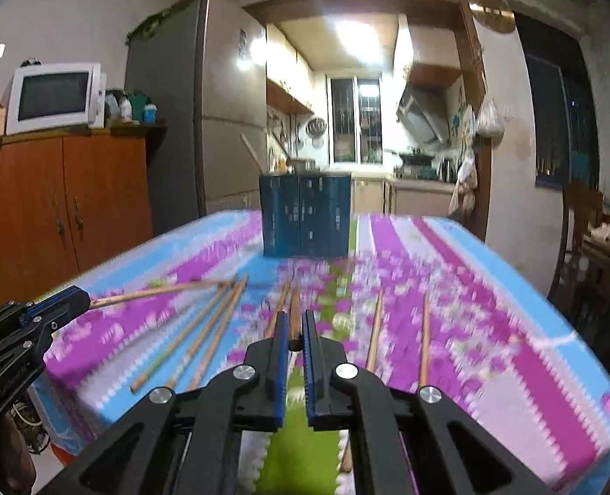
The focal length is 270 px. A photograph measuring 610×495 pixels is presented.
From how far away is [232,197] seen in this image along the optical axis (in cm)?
117.2

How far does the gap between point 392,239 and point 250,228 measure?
34.1 centimetres

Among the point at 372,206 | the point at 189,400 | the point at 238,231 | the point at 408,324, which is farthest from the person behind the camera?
the point at 372,206

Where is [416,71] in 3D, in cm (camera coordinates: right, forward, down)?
(83.7, 156.7, -131.6)

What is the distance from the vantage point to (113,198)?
2.682 ft

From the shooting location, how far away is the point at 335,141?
359.9 cm

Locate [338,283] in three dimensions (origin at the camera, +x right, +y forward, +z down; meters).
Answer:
(0.044, 0.350, 0.047)

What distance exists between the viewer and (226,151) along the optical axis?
1.093 metres

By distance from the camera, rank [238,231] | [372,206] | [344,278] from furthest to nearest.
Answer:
[372,206] → [238,231] → [344,278]

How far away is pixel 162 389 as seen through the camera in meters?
0.064

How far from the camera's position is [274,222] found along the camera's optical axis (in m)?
0.430

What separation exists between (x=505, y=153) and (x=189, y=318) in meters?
1.713

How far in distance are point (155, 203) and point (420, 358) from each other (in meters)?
1.238

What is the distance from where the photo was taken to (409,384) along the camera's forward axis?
0.174m

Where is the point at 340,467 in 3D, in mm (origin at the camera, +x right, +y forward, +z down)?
(21, 113, 123)

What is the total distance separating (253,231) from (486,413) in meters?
0.575

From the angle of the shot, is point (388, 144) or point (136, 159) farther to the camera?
point (388, 144)

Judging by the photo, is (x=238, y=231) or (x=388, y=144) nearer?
(x=238, y=231)

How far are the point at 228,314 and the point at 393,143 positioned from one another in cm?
363.4

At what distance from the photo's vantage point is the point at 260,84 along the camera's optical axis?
4.177ft

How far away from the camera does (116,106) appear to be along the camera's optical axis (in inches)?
30.21

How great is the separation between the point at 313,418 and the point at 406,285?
0.304m

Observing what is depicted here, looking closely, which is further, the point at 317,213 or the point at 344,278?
the point at 317,213
